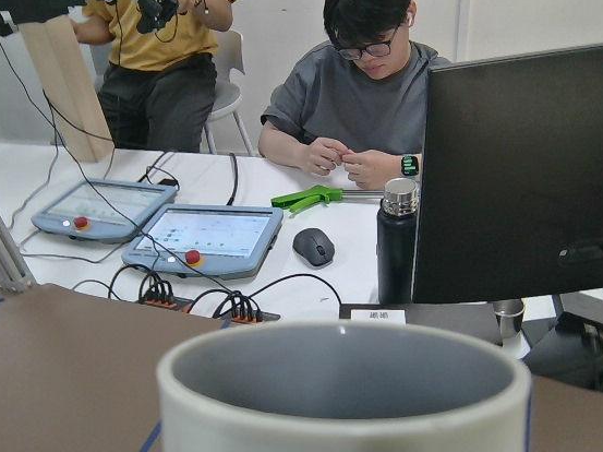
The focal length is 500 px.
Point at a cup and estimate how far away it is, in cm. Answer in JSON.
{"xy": [326, 407], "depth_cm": 15.0}
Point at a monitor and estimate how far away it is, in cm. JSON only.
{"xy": [528, 213], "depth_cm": 57.7}
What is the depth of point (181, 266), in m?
0.98
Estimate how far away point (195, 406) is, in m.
0.09
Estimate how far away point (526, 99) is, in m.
0.49
